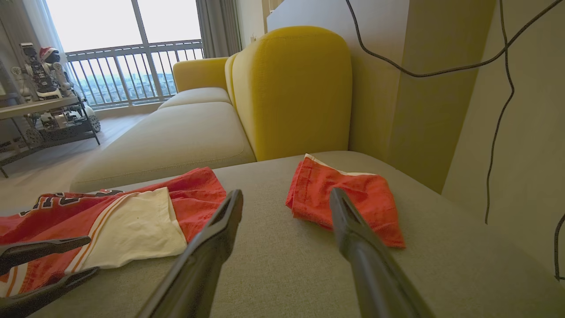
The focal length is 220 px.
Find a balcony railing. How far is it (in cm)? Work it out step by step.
Pixel: (122, 74)
Endpoints: (133, 45), (140, 103)
Apparent span = √((140 − 133)² + (103 − 45)²) = 58 px
True span ≈ 72.9 cm
Distance = focal length × true span ÷ apparent span = 220 × 72.9 ÷ 58 = 276.5 cm
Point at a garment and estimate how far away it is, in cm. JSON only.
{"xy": [316, 178], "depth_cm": 34.6}
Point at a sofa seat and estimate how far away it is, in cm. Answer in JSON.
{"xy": [189, 137], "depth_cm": 79.9}
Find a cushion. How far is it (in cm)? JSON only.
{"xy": [477, 278], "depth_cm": 22.1}
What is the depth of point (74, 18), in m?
2.48
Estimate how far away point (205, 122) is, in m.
0.97
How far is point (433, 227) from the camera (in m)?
0.29
